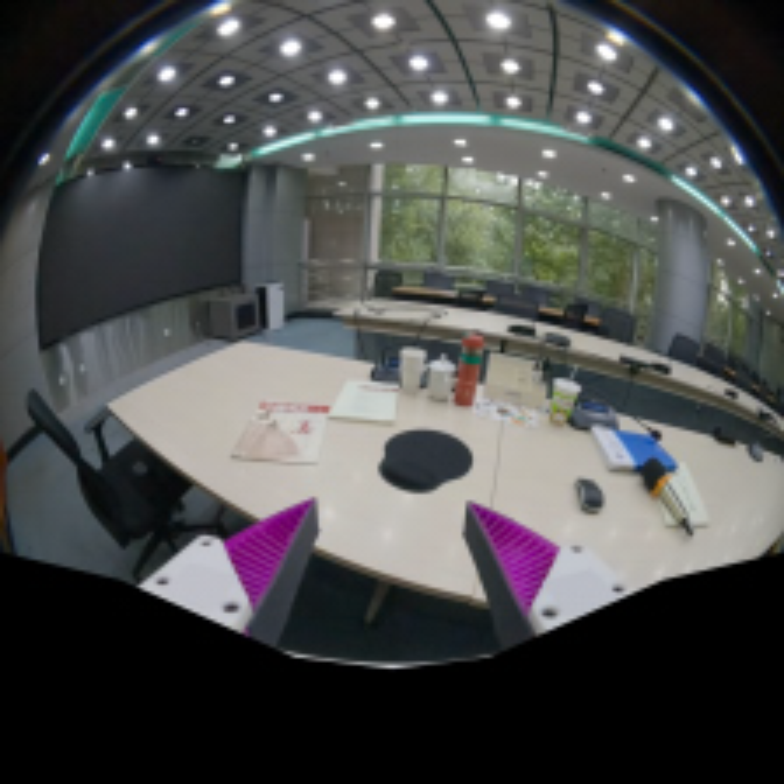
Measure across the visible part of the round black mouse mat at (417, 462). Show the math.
True size ≈ 21.1 cm
Edges: (379, 462), (470, 462)
Size in pixels = 470 − 379 = 91 px
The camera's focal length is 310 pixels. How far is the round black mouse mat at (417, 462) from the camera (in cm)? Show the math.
Depth = focal length × true size / size in pixels = 310 × 21.1 / 91 = 71.9 cm
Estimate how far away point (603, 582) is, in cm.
6.6
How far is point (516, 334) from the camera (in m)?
1.945
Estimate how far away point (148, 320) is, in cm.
314.8
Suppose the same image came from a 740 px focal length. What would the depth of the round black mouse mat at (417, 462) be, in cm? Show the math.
Depth = focal length × true size / size in pixels = 740 × 21.1 / 91 = 171.6 cm
